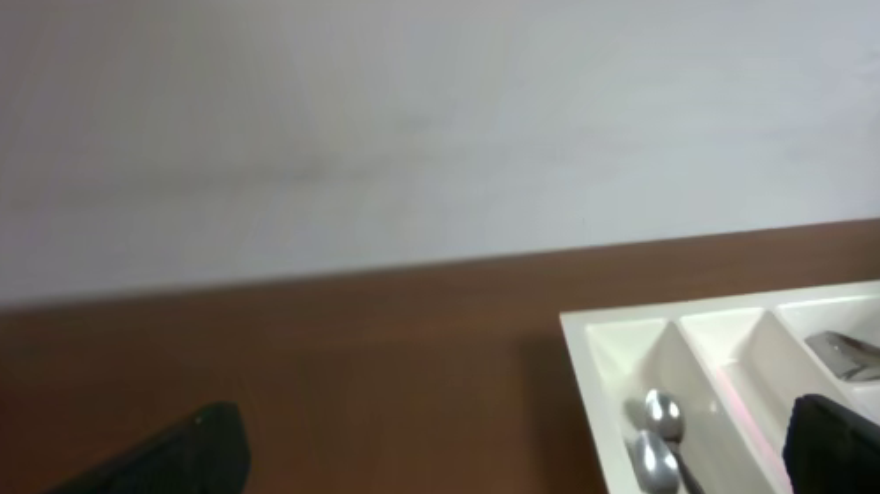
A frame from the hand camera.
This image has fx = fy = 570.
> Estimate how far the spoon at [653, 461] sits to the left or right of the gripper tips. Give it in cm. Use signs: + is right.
8.8
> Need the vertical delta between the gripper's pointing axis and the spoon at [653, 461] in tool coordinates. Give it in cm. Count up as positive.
-23.2
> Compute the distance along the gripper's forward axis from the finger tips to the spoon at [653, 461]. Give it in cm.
19.8
